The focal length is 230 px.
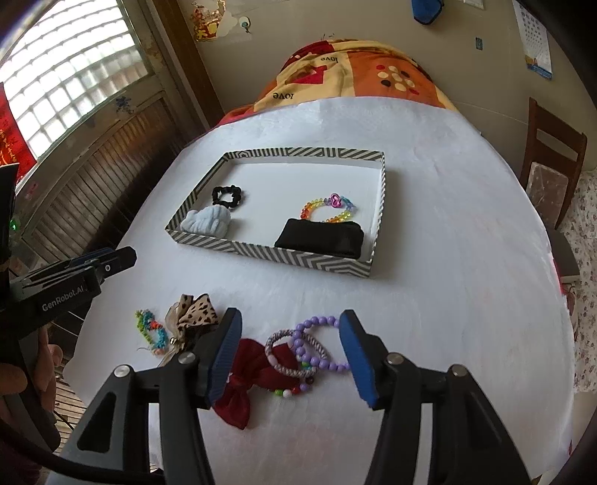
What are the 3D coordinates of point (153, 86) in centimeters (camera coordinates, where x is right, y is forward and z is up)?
(-44.7, 50.0, 55.4)

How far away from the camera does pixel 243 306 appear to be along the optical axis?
10.89 inches

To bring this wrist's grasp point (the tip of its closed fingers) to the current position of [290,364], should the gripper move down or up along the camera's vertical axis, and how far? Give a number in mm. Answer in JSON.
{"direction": "down", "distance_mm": 74}

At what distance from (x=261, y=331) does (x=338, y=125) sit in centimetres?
42.0

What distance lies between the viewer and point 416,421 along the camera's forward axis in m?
0.044

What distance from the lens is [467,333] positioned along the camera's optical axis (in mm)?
190

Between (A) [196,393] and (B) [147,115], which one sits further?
(B) [147,115]

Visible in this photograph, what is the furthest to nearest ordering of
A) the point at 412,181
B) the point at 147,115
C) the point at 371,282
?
the point at 147,115
the point at 412,181
the point at 371,282

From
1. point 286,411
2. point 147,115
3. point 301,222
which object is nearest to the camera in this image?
point 286,411

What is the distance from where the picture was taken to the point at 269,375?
0.668 feet

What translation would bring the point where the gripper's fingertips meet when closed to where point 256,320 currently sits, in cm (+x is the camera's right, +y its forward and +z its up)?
(-3.9, 13.4, -4.1)

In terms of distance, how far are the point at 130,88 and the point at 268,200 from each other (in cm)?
60.4

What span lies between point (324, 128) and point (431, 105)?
29.3 cm

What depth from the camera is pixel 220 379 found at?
7.7cm

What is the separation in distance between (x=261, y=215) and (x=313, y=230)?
0.112 meters

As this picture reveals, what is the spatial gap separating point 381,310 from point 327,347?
0.238 feet

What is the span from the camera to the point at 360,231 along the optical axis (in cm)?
27.0

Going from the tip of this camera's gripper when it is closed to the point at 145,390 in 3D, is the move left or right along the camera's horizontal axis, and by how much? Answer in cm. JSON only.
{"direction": "left", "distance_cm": 5.2}

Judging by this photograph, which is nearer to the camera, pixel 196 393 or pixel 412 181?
pixel 196 393

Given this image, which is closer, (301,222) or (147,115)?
(301,222)

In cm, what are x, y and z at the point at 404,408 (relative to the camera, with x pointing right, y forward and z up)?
(3.4, 4.9, -4.5)

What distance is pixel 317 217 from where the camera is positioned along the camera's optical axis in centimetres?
33.2

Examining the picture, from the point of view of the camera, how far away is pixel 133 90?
17.19 inches

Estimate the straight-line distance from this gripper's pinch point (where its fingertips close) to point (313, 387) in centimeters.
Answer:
12.7

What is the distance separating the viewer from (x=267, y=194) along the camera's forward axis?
0.388m

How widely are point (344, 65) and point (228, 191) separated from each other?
0.532m

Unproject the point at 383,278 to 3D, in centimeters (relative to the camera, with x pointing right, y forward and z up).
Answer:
(11.3, 25.6, -2.9)
